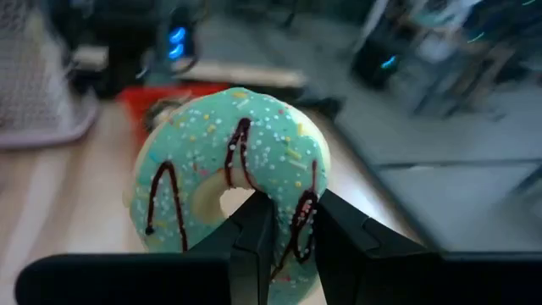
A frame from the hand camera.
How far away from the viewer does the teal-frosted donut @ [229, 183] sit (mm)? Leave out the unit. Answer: 92
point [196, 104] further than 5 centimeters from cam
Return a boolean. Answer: true
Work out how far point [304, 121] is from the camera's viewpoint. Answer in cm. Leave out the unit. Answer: 8.7
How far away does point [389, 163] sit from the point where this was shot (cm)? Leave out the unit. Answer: 218.4
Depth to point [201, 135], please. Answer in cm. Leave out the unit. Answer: 8.8
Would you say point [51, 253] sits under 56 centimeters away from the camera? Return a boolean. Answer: true
